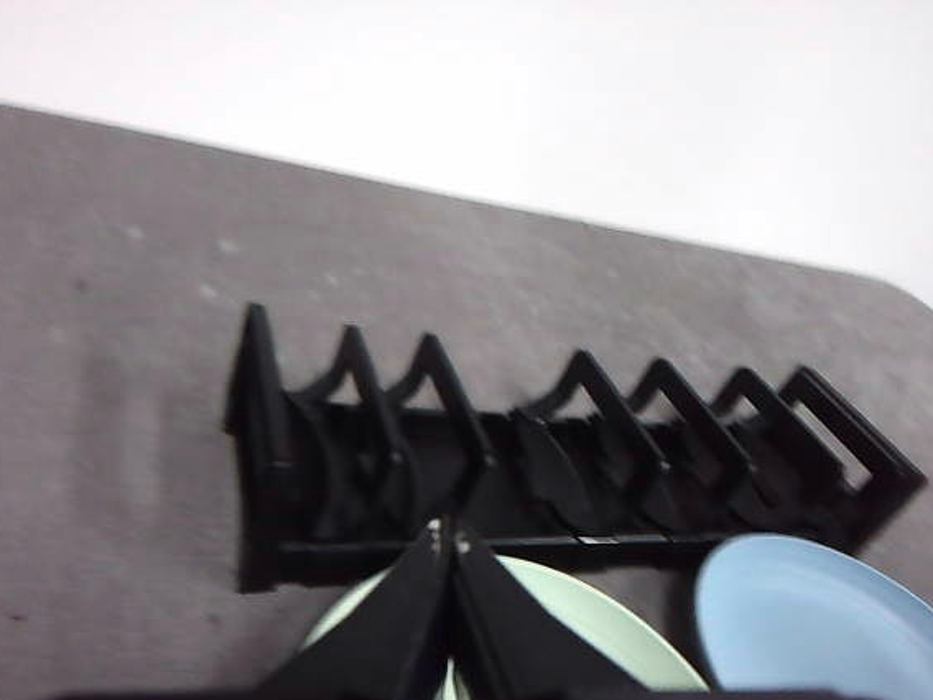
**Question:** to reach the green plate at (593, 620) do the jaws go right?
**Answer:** Yep

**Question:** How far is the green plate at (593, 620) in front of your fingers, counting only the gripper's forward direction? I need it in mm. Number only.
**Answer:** 198

